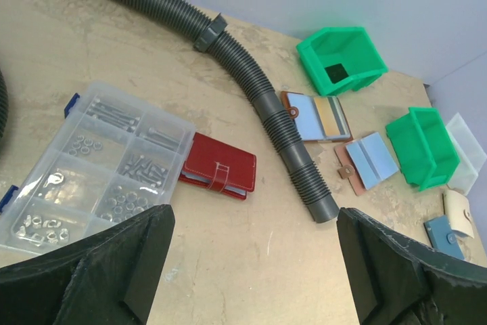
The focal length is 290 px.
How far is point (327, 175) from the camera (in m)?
0.548
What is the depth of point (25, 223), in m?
0.268
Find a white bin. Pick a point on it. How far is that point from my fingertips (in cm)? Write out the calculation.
Where the fingertips would meet: at (254, 212), depth: about 14.8 cm
White bin: at (469, 176), depth: about 70.1 cm
Forward = object depth - fingertip depth = 70.1 - 14.8 = 55.3 cm
Right of the fingertips: about 49.3 cm
Down from the fingertips: about 0.6 cm
Straight-line distance = sqrt(forward^2 + right^2 + down^2) = sqrt(55.3^2 + 49.3^2 + 0.6^2) = 74.1 cm
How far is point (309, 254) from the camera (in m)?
0.466
